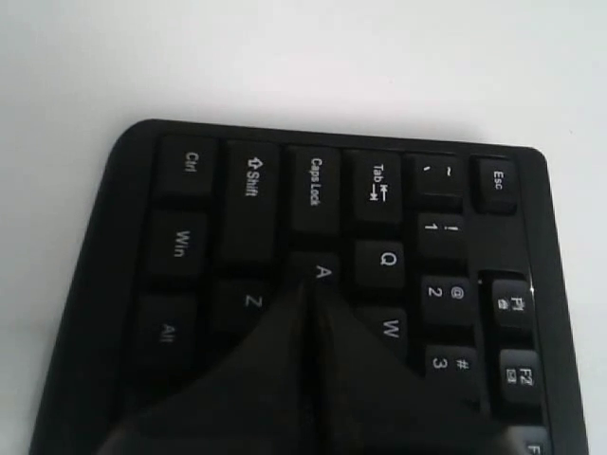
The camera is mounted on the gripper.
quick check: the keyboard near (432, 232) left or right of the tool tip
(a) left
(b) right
b
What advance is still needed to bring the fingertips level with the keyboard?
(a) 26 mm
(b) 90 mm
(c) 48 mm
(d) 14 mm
a
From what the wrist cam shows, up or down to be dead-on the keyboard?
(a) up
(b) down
a
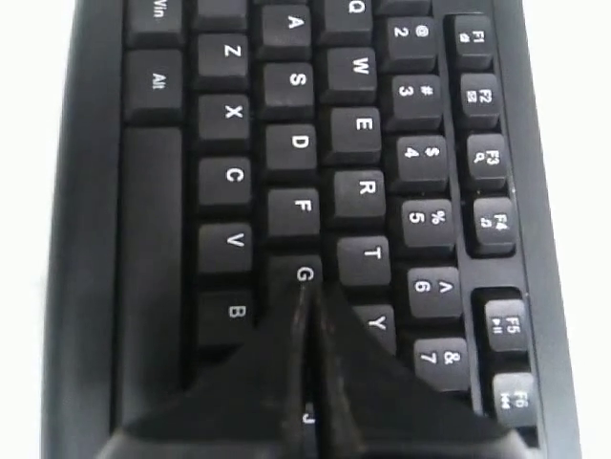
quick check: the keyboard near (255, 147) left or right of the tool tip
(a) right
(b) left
b
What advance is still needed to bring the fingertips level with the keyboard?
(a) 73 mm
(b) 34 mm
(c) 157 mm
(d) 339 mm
b
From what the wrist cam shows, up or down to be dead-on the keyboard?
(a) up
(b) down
a
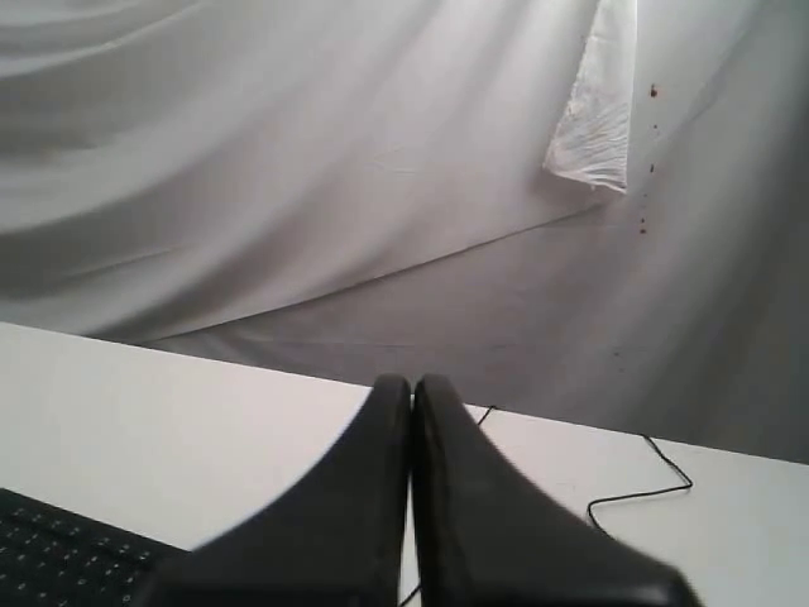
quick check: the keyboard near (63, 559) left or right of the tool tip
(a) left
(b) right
a
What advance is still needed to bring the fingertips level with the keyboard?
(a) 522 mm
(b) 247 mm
b
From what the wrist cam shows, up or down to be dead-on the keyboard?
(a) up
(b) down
b
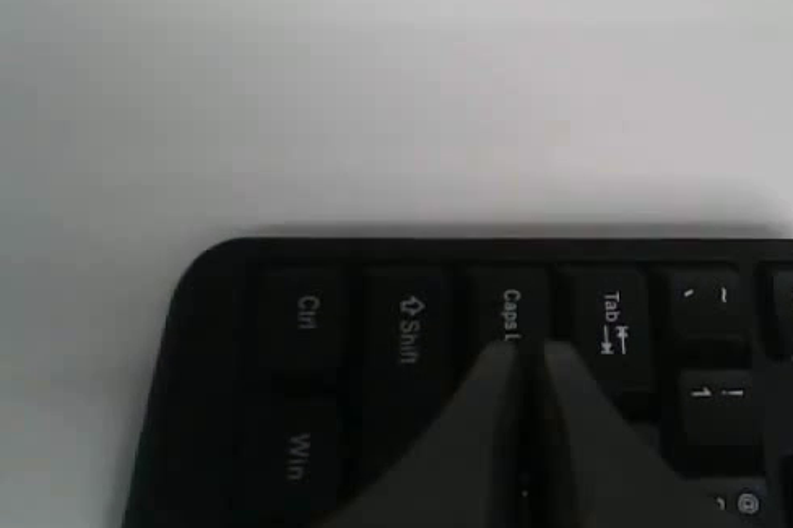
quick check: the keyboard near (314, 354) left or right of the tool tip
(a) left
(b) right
a
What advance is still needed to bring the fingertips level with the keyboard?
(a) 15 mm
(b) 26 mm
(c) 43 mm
b
